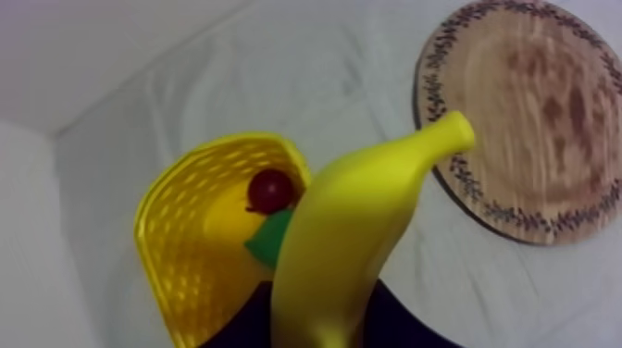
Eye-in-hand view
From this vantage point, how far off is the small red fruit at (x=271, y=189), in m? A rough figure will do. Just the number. 0.38
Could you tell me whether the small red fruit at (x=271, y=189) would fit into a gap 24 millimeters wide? nope
